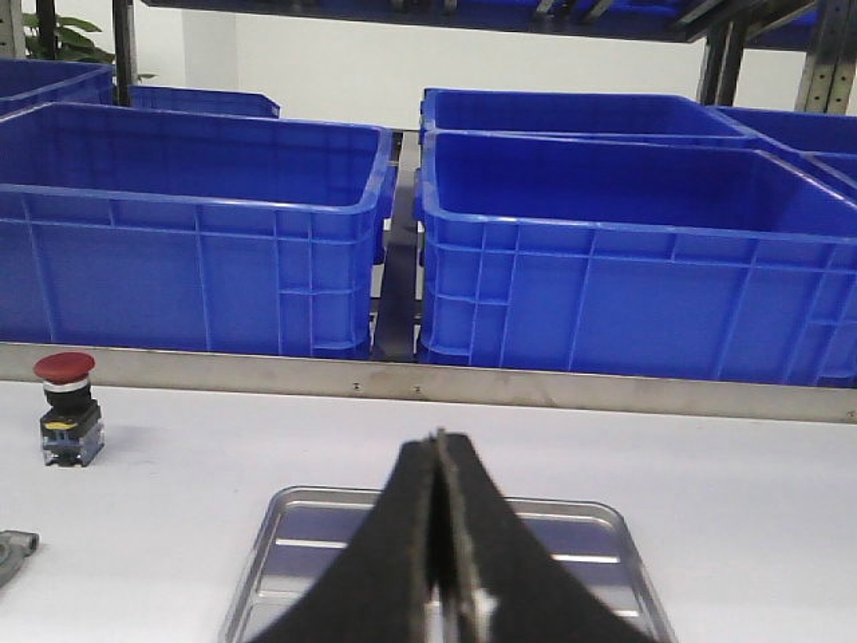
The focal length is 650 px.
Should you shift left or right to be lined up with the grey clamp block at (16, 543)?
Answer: left
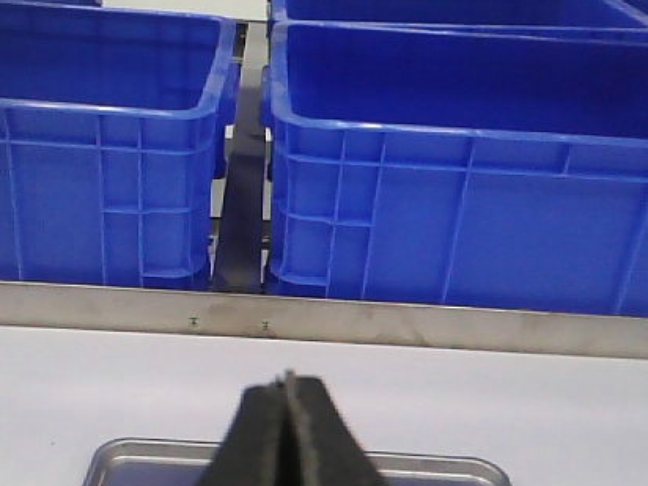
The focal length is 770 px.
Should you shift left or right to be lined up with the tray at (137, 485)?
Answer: left
